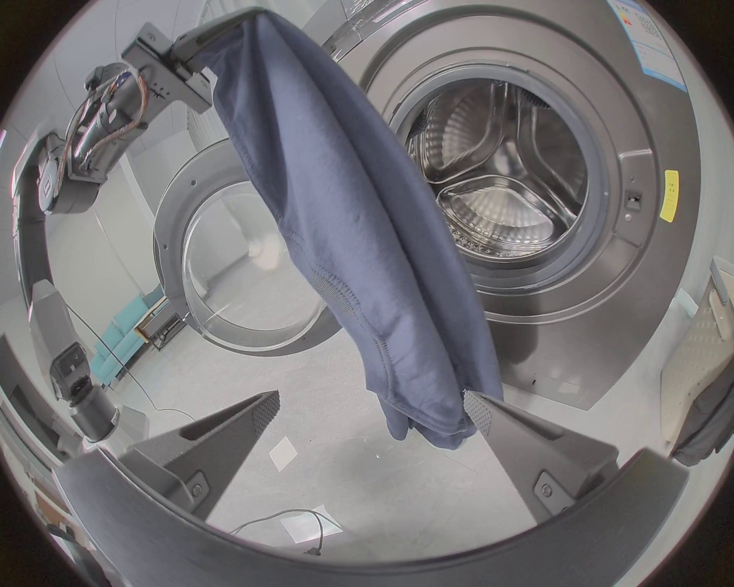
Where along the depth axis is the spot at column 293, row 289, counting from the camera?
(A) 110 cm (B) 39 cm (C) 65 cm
B
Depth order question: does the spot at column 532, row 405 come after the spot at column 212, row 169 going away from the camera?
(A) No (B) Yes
B
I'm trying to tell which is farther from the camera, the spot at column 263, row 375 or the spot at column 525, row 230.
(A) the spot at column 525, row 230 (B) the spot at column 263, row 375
B
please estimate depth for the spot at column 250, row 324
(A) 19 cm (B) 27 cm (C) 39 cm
C
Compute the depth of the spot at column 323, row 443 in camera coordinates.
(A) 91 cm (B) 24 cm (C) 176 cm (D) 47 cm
D
